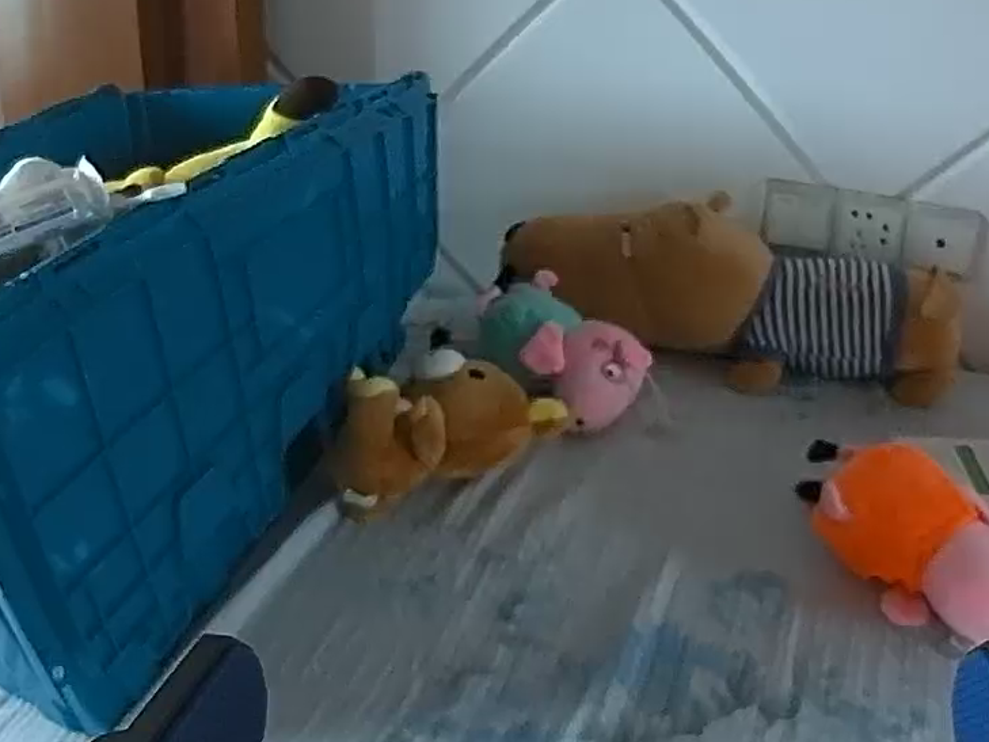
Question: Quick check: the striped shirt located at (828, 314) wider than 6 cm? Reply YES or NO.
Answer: YES

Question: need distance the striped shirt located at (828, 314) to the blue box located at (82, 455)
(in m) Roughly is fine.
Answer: 0.68 m

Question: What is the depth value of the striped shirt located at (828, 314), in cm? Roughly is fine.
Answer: 82 cm

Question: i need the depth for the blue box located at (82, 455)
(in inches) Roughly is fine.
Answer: 14 in

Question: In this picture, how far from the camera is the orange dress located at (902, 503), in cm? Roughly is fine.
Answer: 58 cm

